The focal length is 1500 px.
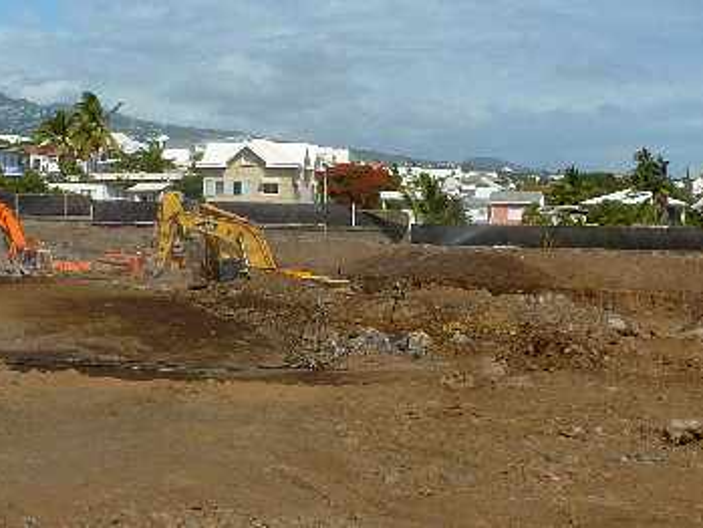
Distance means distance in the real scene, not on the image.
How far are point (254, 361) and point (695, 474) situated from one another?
40.7 ft

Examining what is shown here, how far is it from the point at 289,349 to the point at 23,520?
57.4ft

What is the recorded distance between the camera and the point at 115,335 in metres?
27.0

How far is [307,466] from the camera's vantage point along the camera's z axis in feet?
37.7

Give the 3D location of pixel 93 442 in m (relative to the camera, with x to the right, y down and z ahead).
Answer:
(-2.12, 1.47, 12.21)

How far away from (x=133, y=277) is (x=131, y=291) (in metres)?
3.71

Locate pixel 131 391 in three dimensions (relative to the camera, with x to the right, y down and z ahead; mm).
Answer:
(-2393, 1394, 16190)

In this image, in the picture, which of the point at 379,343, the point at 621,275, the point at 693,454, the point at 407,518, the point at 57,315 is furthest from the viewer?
the point at 621,275

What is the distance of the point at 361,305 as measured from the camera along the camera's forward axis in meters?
32.7

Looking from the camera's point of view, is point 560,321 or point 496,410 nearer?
point 496,410

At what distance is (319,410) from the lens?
1531cm

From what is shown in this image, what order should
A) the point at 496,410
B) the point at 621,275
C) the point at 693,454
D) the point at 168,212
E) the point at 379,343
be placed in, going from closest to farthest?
1. the point at 693,454
2. the point at 496,410
3. the point at 379,343
4. the point at 168,212
5. the point at 621,275

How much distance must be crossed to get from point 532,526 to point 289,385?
29.3ft

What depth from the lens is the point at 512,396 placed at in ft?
56.7

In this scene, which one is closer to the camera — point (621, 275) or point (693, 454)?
point (693, 454)

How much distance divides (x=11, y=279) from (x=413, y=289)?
10932mm

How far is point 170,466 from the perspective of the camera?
35.9ft

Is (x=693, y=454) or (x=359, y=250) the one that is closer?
(x=693, y=454)

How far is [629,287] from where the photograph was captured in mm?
52385

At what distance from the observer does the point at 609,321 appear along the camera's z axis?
99.6 ft

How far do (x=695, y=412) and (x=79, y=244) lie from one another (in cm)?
4835

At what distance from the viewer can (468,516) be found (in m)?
10.2

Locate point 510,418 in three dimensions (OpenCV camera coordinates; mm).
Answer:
(1587, 1543, 15086)
